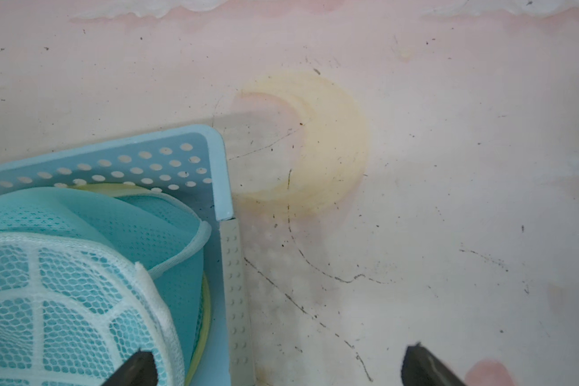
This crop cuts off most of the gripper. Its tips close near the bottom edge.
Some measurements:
Whether the blue perforated basket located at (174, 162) is to the gripper's right. Return JSON.
Answer: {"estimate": false}
Tell me the along-axis distance from the gripper's tips to the blue perforated basket. [metres] Round it. Return JSON.
Answer: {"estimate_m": 0.15}
